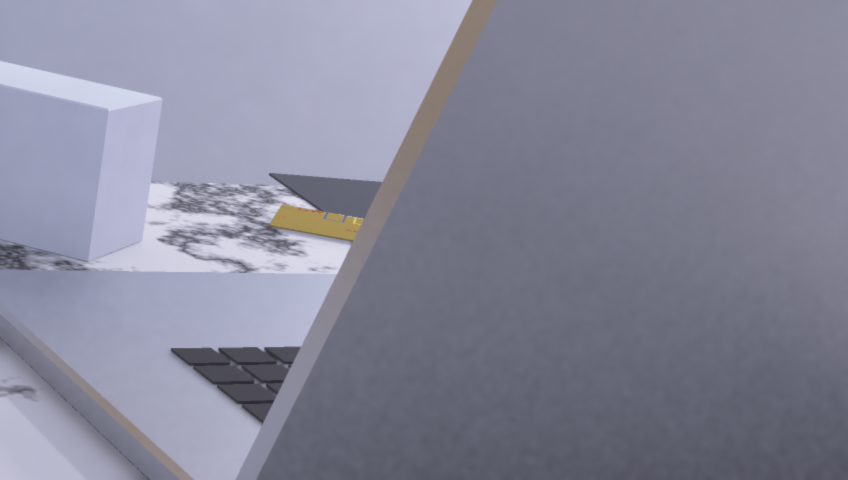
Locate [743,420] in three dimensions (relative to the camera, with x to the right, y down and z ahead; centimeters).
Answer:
(10.3, 5.8, 57.8)

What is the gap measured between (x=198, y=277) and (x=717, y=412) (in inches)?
10.23

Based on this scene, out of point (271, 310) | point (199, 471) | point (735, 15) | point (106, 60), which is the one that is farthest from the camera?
point (106, 60)

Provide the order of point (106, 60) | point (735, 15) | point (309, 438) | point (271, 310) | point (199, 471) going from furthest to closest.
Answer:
point (106, 60) > point (271, 310) > point (199, 471) > point (309, 438) > point (735, 15)

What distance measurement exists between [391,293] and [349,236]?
0.456 meters

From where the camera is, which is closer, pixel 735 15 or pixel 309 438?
pixel 735 15

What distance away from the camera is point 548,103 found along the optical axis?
0.433 meters

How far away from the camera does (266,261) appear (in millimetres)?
844

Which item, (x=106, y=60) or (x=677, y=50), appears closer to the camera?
(x=677, y=50)

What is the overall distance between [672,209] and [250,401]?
0.183m

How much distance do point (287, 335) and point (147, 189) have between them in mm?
174

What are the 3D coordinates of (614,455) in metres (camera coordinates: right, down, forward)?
(0.059, 0.067, 0.560)

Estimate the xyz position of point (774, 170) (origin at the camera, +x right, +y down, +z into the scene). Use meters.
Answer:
(0.096, -0.019, 0.490)

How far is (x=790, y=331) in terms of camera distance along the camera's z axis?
0.552m

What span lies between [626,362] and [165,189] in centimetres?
47.7

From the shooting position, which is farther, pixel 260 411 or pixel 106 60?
pixel 106 60

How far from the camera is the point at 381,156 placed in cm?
143.5

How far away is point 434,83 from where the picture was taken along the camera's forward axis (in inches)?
16.63

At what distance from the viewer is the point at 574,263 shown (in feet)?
1.582

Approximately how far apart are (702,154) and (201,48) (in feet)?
2.889

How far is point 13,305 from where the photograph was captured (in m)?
0.662

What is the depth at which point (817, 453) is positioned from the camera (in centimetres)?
61.5

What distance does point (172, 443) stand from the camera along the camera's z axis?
55.2 cm
